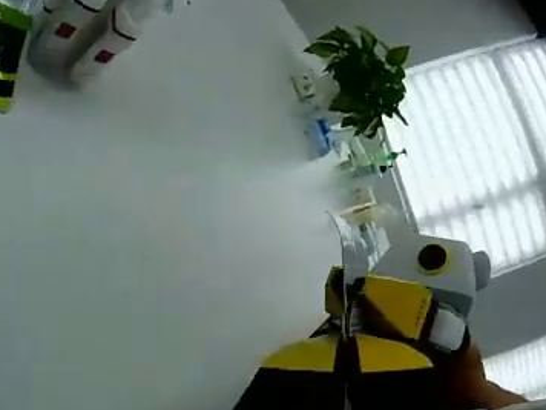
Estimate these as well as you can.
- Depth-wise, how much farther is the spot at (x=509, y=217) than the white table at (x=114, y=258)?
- About 164.7 cm.
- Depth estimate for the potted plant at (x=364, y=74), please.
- About 86.9 cm.
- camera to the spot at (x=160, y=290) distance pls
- About 28.4 cm.
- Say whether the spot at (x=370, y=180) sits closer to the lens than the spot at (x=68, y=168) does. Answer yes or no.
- No.
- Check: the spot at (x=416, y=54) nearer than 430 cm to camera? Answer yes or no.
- Yes.
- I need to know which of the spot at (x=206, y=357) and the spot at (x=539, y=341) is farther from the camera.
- The spot at (x=539, y=341).
